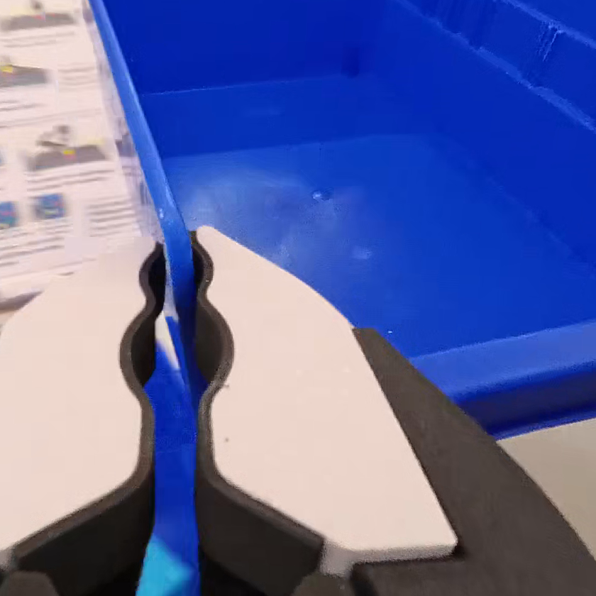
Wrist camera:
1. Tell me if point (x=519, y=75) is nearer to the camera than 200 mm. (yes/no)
no
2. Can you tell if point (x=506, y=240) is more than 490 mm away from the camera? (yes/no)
no
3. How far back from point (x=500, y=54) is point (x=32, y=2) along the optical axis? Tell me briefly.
With point (x=500, y=54) set to zero depth, point (x=32, y=2) sits at 204 mm.
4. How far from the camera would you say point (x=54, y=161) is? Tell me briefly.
The depth of point (x=54, y=161) is 489 mm.
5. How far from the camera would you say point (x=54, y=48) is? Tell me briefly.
Point (x=54, y=48) lies at roughly 509 mm from the camera.
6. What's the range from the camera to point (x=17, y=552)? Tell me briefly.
Looking through the camera, point (x=17, y=552) is about 58 mm away.
